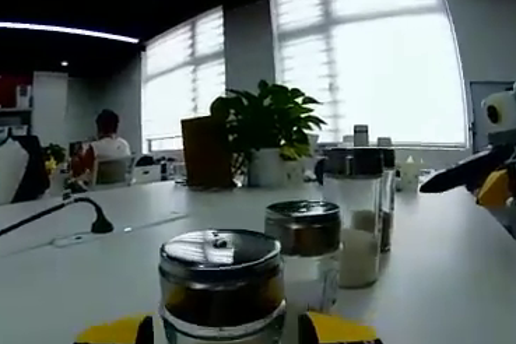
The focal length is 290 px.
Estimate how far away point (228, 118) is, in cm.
97.4
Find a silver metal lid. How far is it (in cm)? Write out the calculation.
Position in the image: (305, 227)
Opposite edges: (264, 227), (340, 227)
Size in pixels = 340 - 264 = 76 px
Actual size ≈ 4.1 cm
Distance from the camera = focal length · actual size / size in pixels = 290 · 4.1 / 76 = 15.6 cm
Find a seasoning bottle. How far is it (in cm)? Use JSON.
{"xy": [351, 185], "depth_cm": 21.9}
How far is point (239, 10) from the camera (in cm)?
282.3
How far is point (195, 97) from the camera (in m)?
3.520
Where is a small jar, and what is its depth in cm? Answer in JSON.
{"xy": [221, 274], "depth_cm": 8.2}
